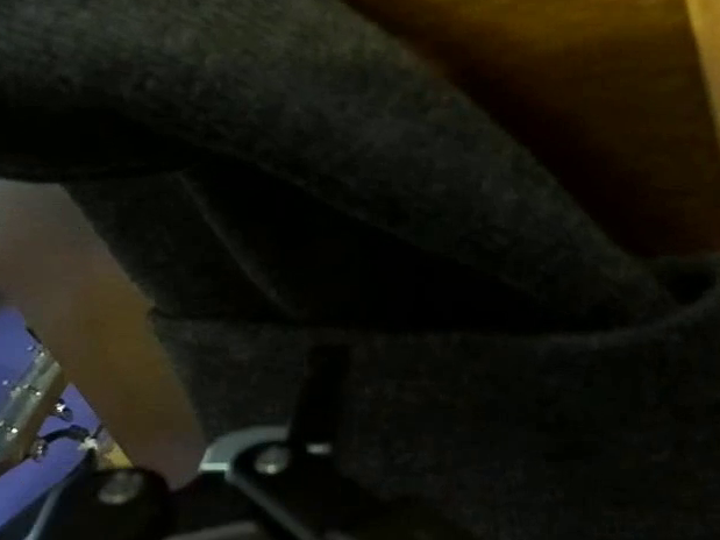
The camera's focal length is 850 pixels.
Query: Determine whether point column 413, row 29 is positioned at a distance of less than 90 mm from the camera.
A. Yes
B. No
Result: B
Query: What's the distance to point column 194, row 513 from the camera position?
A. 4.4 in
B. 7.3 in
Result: A
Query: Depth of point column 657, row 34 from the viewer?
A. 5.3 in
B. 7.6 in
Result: A
